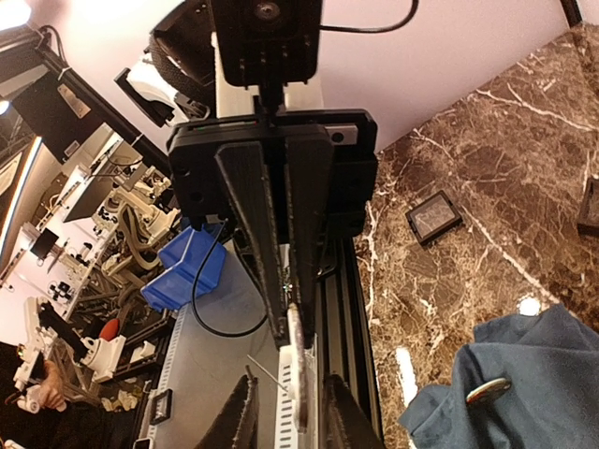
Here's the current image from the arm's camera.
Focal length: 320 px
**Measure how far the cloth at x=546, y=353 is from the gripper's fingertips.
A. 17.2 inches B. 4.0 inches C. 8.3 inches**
C

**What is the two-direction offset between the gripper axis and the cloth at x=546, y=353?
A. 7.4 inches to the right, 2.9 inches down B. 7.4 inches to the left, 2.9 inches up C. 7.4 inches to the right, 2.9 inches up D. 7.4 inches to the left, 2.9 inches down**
A

